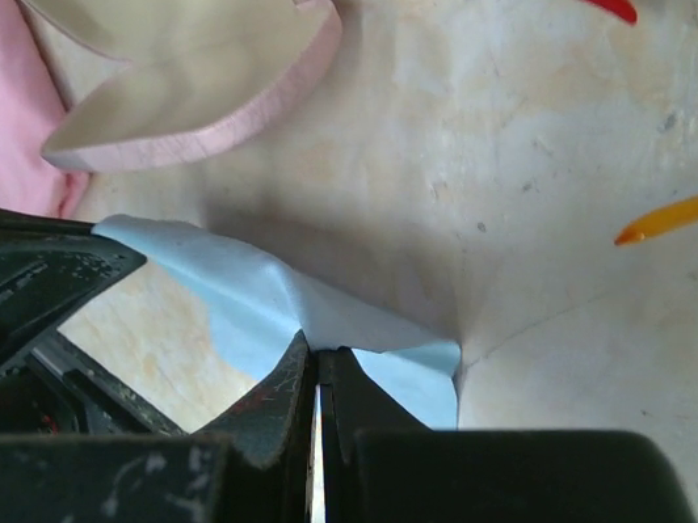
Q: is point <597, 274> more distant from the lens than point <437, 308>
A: no
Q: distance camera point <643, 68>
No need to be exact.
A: ~11cm
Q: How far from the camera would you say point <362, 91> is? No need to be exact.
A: ~16cm
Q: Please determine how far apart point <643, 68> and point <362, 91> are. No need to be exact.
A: ~8cm
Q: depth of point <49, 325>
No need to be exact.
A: ~20cm
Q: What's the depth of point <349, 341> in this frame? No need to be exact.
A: ~14cm
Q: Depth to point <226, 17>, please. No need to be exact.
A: ~19cm
